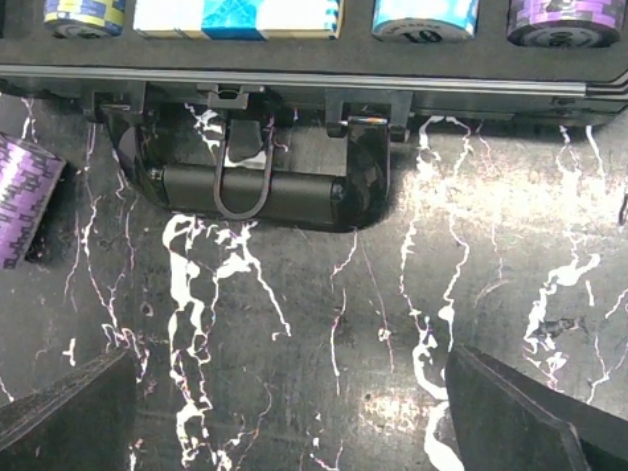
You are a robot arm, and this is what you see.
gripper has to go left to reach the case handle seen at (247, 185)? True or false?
True
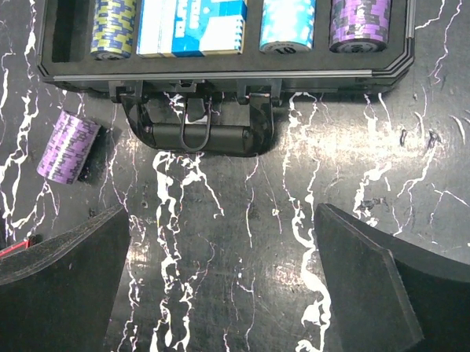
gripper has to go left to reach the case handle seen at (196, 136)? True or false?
True
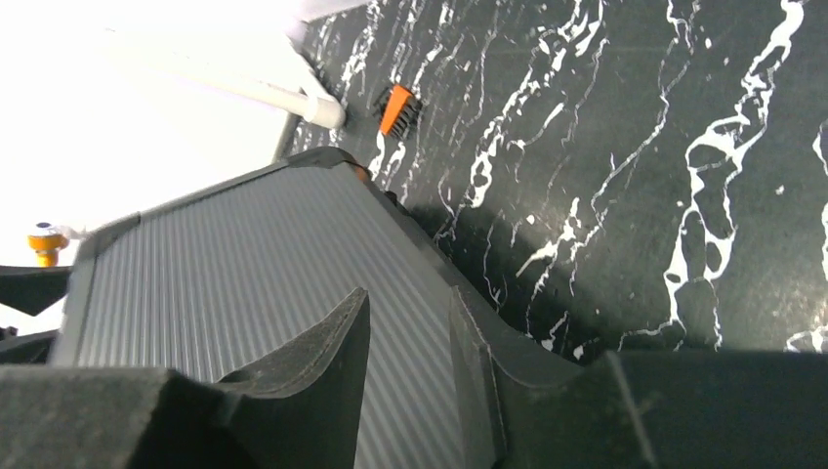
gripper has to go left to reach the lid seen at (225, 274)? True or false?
True
